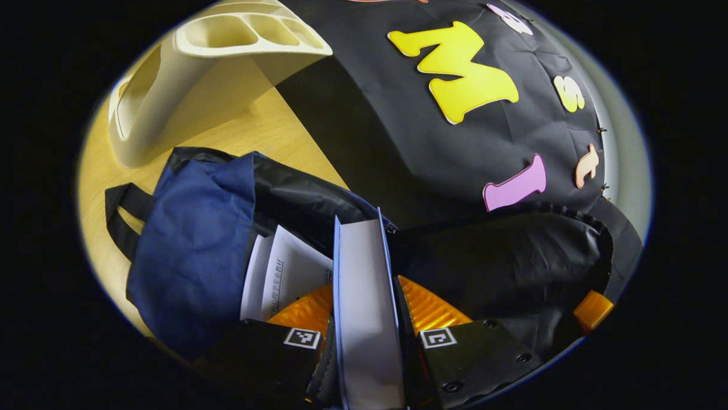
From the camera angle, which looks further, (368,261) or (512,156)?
(512,156)

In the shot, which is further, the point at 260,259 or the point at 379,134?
the point at 379,134

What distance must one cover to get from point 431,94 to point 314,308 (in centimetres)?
51.5

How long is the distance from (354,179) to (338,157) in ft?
0.260

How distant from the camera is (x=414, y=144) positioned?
44.7cm

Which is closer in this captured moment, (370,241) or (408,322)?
(408,322)

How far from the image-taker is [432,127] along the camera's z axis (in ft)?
1.386

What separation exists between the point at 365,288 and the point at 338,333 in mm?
39

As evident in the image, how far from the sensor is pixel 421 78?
356mm

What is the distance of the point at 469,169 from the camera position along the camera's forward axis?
1.517 ft

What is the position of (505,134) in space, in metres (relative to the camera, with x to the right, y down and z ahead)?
(0.413, -0.235, 0.411)

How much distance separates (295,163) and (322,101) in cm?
19.5

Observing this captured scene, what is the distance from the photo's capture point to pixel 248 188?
15.9cm

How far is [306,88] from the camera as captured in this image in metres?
0.358

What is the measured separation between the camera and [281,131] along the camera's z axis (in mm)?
325

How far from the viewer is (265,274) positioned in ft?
0.425

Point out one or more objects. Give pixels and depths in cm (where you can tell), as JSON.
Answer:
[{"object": "wooden table", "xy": [250, 134], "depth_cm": 24.5}, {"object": "book", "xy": [365, 351]}, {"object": "blue schoolbag", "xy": [195, 249]}, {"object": "cream bookshelf", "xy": [165, 86]}]

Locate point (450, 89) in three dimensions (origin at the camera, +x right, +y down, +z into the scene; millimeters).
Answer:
(218, -334, 366)
